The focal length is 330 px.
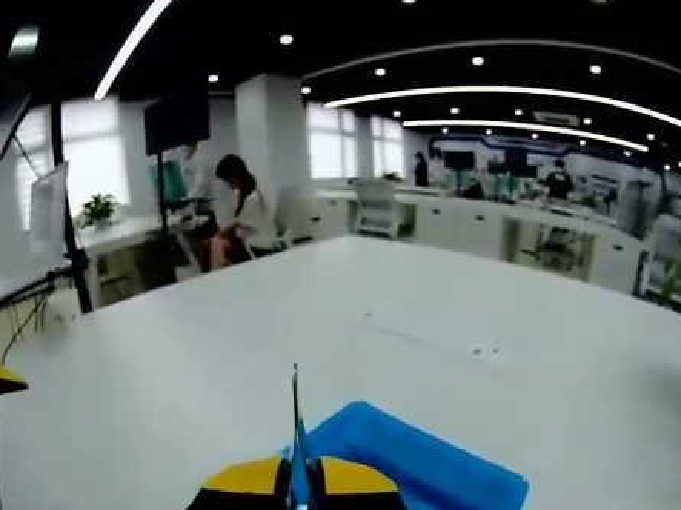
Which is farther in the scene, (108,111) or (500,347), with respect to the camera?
(108,111)

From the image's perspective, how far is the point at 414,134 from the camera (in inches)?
232.91

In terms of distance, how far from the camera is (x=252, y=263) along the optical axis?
0.89 meters

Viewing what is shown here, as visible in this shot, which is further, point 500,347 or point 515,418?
point 500,347

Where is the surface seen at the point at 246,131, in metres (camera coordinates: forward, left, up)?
(4.161, 1.236, 1.754)

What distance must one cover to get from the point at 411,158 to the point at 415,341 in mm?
6020

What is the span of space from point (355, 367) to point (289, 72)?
4.61 meters

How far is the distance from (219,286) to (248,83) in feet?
13.61

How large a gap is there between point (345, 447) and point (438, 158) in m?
6.14

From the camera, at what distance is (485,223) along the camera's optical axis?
2.41 metres

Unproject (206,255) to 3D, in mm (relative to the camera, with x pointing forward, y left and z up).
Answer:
(2112, 916, 10)

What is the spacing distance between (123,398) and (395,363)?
0.36 metres

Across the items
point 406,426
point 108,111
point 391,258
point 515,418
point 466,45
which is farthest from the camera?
point 108,111

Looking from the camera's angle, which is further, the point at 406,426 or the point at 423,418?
the point at 423,418

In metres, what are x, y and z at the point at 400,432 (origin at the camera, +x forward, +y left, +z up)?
(0.229, -0.052, -0.139)

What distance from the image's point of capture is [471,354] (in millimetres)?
425

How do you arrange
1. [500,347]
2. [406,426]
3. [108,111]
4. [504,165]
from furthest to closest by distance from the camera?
[504,165]
[108,111]
[500,347]
[406,426]

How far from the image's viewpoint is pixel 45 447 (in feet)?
0.64

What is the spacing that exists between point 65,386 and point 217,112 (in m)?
4.99

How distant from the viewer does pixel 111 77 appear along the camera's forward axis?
262.4 cm

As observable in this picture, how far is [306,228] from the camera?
12.572 ft

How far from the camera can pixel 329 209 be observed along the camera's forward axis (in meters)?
3.51

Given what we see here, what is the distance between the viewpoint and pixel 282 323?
20.74 inches
